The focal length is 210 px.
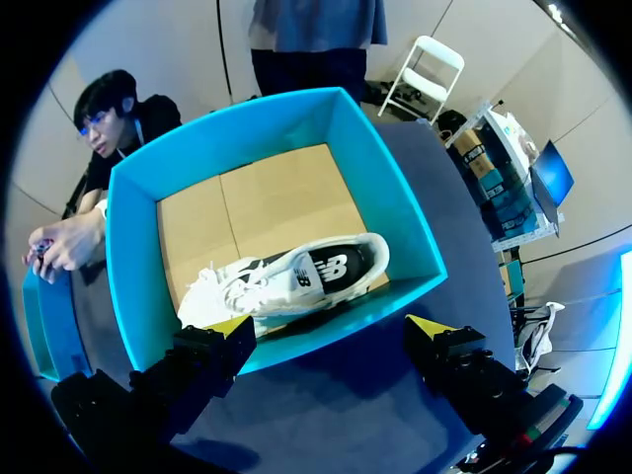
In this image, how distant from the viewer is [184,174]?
0.888ft

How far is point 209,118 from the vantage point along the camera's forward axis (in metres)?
0.204

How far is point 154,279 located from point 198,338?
27.1 centimetres

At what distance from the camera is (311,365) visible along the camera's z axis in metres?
0.283

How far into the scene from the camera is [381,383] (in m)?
0.292

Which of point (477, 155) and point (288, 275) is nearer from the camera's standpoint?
point (288, 275)

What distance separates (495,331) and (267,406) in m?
0.521

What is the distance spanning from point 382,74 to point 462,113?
0.972 m

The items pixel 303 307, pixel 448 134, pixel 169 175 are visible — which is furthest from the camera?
pixel 448 134

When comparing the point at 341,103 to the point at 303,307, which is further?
the point at 341,103

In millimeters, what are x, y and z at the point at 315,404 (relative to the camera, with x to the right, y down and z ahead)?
(-24, 266, 266)

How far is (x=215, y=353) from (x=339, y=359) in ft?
0.903

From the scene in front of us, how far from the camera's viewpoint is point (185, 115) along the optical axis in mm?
978

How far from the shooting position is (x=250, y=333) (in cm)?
10.3

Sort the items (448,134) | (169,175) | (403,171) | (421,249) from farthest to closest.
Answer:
(448,134) → (403,171) → (169,175) → (421,249)

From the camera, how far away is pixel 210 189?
0.314 metres

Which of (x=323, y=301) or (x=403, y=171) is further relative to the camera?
(x=403, y=171)

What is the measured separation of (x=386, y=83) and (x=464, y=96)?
806 millimetres

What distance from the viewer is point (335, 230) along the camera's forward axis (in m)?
0.338

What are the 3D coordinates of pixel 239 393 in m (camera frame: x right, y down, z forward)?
(-0.147, 0.246, 0.249)

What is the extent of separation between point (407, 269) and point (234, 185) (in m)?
0.308

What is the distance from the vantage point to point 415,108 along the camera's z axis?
1.603 metres

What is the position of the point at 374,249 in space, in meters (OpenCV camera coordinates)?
(0.049, 0.007, 0.223)
